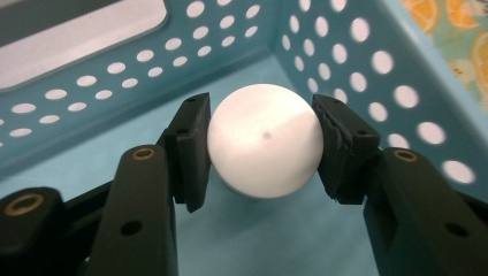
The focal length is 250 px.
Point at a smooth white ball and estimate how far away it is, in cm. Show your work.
Pixel: (264, 148)
Endpoints: (207, 141), (322, 141)
Apparent span = 322 - 207 = 115 px
Physical span ≈ 4.2 cm
Distance from the camera = focal length · physical span / apparent span = 250 · 4.2 / 115 = 9.1 cm
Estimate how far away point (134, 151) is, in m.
0.079
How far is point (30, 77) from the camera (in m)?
0.103
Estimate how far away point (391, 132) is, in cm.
10.2
